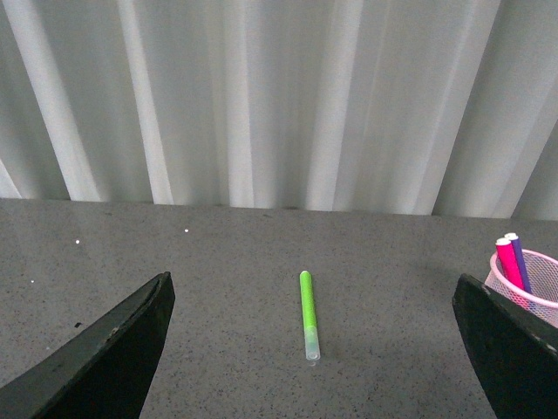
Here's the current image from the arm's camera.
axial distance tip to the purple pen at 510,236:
257 millimetres
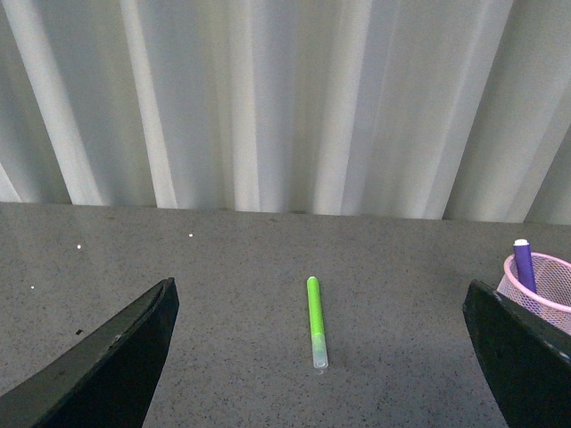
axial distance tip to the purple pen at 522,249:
250 millimetres
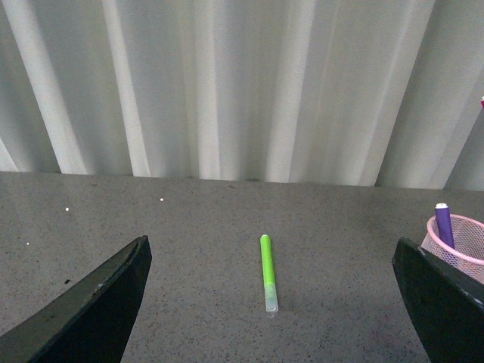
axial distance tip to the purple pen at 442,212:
249 millimetres
